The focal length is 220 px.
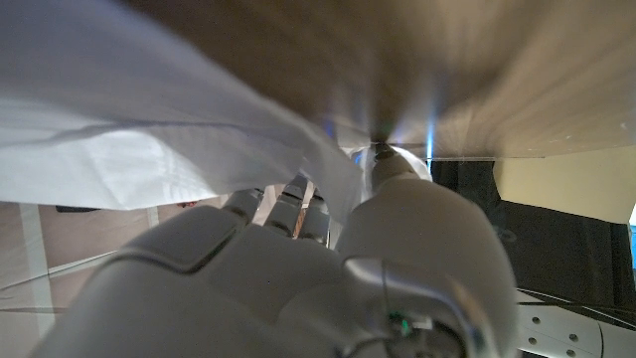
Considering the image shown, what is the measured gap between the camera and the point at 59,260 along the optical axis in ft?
1.44
